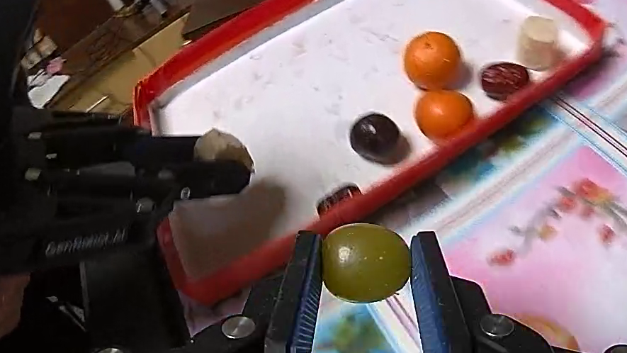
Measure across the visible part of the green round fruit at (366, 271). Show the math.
Actual size ≈ 2.3 cm
Edge pixels: (366, 223), (366, 303)
Size in the image = 303 − 223 = 80 px
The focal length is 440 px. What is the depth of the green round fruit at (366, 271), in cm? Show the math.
Distance = focal length × actual size ÷ size in the image = 440 × 2.3 ÷ 80 = 12.6 cm
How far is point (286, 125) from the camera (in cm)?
28.8
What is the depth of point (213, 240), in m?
0.242
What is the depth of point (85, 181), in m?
0.153
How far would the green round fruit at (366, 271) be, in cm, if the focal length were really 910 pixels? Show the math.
Distance = focal length × actual size ÷ size in the image = 910 × 2.3 ÷ 80 = 26.2 cm
